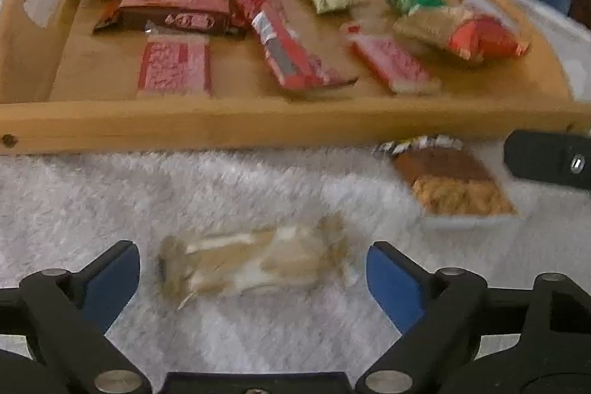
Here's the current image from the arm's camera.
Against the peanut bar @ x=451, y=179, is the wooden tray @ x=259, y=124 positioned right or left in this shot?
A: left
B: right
A
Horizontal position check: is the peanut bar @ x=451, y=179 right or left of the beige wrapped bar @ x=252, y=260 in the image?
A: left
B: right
B
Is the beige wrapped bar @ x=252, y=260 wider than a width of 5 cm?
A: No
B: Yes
A
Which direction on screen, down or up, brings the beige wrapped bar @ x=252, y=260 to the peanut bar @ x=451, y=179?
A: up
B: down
A
